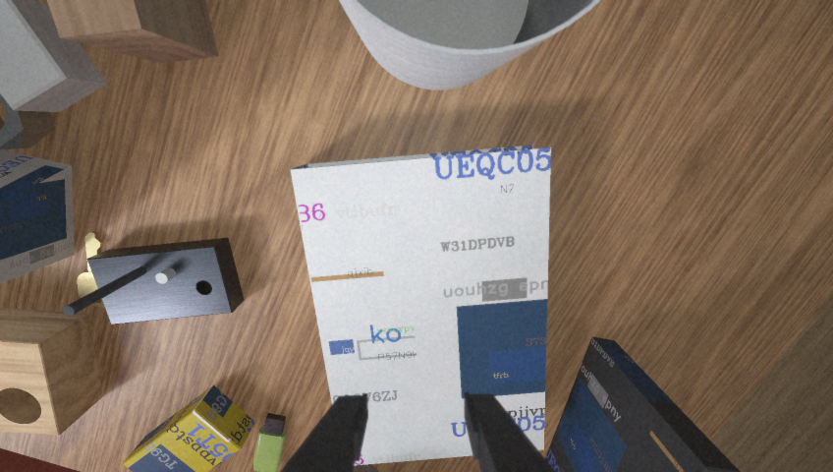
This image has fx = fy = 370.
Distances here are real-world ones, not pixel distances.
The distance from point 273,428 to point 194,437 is 45 mm.
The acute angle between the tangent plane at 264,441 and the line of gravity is 89°.
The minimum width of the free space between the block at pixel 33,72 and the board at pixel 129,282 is 75 mm.
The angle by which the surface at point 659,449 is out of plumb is 0°.
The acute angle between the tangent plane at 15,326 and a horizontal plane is 90°.
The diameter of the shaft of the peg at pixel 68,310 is 5 mm.
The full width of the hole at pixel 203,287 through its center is 9 mm.
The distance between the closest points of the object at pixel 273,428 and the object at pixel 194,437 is 5 mm.
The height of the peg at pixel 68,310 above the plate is 45 mm.
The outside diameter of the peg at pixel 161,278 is 6 mm.
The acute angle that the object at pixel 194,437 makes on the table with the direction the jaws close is 37°.
